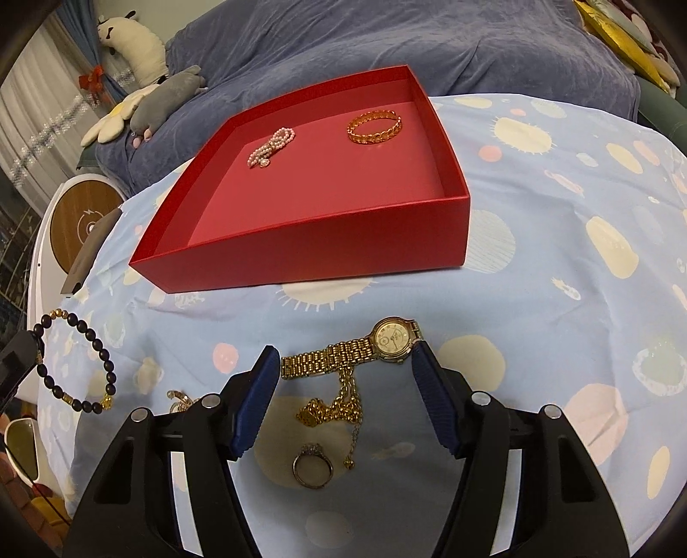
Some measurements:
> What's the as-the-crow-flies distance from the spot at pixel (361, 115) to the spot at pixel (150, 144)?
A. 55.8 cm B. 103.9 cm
B
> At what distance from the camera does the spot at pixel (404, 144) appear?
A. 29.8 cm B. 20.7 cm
B
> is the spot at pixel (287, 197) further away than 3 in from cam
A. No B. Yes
B
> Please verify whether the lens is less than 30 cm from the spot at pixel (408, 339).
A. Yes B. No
A
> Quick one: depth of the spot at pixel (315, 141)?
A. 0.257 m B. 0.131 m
A
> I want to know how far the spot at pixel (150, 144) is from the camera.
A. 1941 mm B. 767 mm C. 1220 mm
B
